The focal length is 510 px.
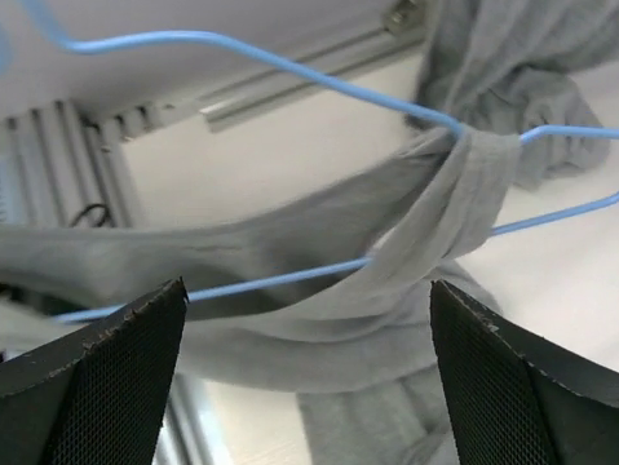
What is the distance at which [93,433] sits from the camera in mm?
89

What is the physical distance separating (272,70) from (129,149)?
0.189m

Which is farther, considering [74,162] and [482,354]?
[74,162]

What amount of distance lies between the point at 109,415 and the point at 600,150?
55.1 centimetres

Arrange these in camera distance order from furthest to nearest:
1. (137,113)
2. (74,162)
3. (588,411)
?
(137,113) → (74,162) → (588,411)

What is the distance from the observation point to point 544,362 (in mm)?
88

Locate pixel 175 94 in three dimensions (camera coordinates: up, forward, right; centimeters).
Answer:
(17.5, 64.1, -17.1)

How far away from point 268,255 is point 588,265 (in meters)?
0.384

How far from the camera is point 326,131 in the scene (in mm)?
580

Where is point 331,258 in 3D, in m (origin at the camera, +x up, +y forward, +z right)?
(-0.013, 0.250, 0.011)

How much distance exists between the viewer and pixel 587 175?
1.743 ft

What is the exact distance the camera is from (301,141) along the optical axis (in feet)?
1.891

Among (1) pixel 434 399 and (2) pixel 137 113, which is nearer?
(1) pixel 434 399

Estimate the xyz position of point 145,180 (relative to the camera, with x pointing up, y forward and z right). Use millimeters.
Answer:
(59, 571, -185)

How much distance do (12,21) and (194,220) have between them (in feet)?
0.871

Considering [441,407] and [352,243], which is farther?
[441,407]

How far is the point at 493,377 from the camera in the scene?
0.099m

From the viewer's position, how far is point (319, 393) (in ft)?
1.381

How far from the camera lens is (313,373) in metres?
0.413

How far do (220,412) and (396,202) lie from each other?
32.0cm

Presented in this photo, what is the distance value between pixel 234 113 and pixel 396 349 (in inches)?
12.58

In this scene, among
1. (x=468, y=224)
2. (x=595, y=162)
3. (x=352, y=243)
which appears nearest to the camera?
(x=468, y=224)

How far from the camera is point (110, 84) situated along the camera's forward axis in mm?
611
